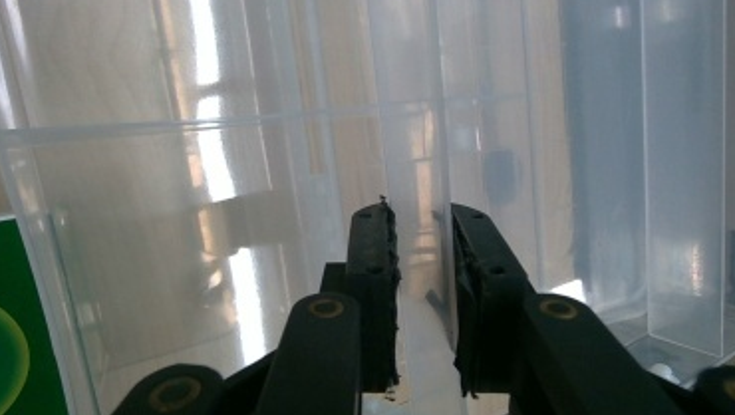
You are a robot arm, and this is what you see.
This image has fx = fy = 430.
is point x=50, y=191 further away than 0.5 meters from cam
no
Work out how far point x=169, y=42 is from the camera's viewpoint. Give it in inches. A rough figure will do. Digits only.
9
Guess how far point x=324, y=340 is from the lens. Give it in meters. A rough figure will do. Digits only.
0.06
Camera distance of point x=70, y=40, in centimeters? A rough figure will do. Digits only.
21
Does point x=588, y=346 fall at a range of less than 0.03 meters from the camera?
no
